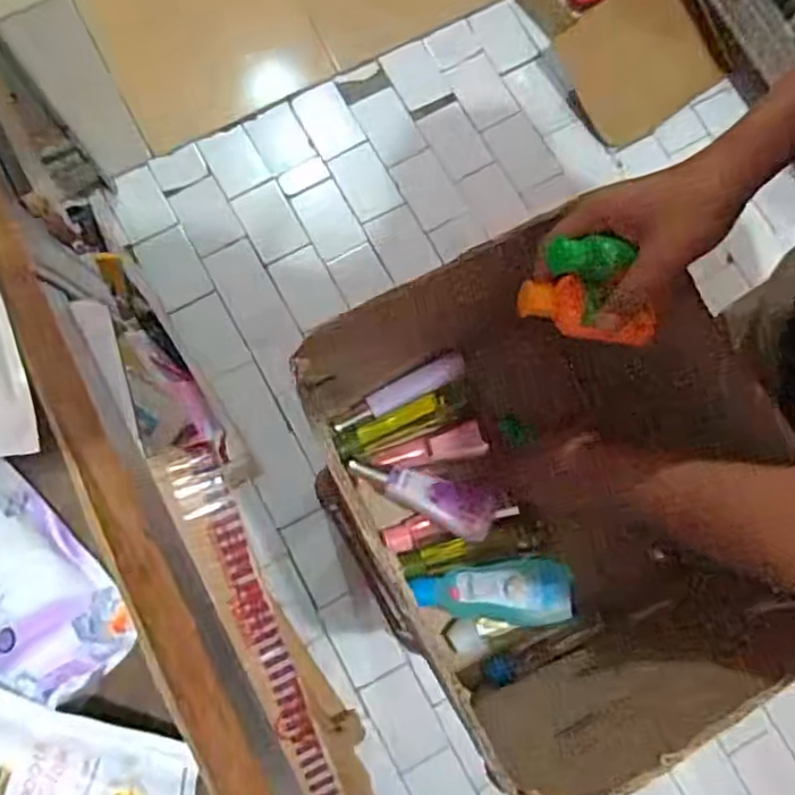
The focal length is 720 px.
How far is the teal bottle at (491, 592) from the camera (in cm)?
72.2
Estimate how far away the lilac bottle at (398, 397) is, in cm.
77.9
